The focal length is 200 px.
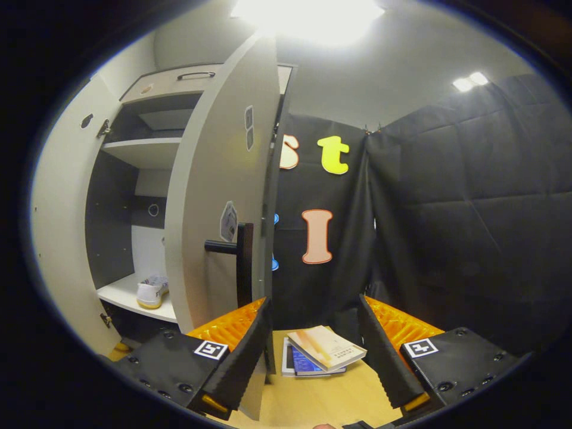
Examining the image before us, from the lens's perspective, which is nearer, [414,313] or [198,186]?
[198,186]

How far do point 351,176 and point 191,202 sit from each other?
3.602 feet

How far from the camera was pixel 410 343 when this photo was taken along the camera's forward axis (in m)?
0.052

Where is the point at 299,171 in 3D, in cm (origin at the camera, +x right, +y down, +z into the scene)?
(7.0, -27.2, 103.0)

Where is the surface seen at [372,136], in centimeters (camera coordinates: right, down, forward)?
(54.5, -58.9, 106.1)

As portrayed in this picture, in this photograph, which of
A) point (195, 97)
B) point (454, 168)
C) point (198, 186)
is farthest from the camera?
point (454, 168)

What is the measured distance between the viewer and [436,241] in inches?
21.59

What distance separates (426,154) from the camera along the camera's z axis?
620 mm

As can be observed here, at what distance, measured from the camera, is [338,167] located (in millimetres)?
1081

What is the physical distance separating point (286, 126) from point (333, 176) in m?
0.448

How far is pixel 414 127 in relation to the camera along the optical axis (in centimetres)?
68.9

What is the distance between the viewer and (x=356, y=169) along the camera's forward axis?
3.609 ft

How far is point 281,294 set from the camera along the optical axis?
36.96 inches

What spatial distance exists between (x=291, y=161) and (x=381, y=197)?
1.777 ft

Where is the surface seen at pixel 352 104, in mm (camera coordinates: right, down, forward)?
(450, -927, 1117)

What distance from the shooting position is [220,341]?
7.6 cm

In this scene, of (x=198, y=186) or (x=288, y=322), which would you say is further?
(x=288, y=322)

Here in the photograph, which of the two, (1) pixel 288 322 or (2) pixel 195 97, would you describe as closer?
(2) pixel 195 97

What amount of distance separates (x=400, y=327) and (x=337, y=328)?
1.097 meters

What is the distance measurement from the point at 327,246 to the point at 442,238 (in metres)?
0.606

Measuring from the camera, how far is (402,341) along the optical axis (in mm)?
60

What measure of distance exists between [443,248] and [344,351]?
556mm

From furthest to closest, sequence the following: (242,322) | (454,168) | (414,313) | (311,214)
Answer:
(311,214) → (414,313) → (454,168) → (242,322)
